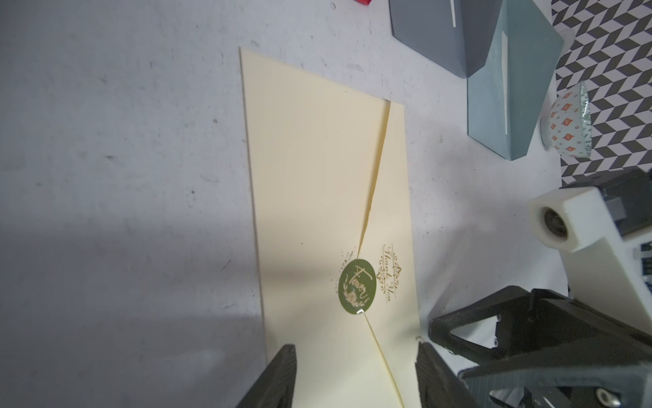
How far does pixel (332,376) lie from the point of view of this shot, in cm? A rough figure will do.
12 centimetres

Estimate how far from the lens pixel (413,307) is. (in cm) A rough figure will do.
16 centimetres

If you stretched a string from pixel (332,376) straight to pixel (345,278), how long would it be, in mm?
49 millimetres

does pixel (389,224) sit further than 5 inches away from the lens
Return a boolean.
true

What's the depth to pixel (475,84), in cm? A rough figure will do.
25 centimetres

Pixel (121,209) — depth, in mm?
84 millimetres

